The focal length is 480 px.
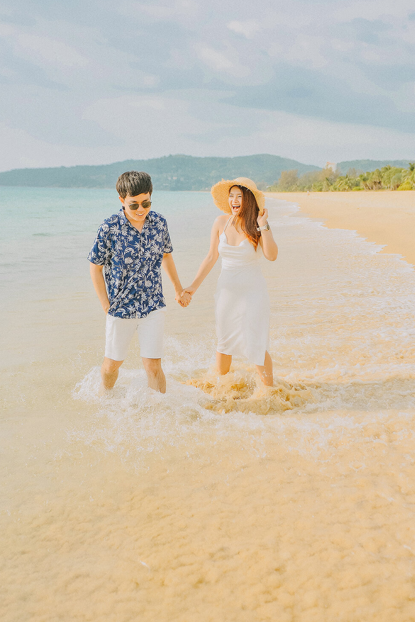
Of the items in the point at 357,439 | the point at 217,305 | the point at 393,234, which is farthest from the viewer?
the point at 393,234

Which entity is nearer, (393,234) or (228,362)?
(228,362)

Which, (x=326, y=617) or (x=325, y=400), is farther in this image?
(x=325, y=400)

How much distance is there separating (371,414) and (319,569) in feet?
5.99

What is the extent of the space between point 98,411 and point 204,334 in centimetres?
253

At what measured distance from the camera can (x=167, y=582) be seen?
93.1 inches

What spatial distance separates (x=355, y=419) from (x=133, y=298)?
6.65 ft

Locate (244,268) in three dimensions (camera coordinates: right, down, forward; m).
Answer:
(0.32, -0.37, 4.07)

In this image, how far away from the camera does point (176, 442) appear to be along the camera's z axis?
3.65m

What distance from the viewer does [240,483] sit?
3.10 meters

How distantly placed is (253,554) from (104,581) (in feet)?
2.41

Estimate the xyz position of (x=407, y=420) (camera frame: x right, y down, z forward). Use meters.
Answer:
(1.59, 0.86, 3.79)

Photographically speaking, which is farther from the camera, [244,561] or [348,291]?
[348,291]

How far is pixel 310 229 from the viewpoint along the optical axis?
73.8 feet

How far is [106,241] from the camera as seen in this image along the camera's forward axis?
3.69 m

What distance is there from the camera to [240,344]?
420cm

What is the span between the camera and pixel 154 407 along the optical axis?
410 centimetres

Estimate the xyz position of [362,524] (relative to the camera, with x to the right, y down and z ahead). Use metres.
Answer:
(0.85, 1.16, 2.64)

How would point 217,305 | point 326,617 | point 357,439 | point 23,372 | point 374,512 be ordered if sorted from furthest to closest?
1. point 23,372
2. point 217,305
3. point 357,439
4. point 374,512
5. point 326,617

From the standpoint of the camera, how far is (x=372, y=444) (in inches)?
136

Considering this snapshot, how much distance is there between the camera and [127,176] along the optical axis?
3.62 meters

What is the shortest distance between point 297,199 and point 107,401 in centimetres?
7467

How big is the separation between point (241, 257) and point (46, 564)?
2515 mm
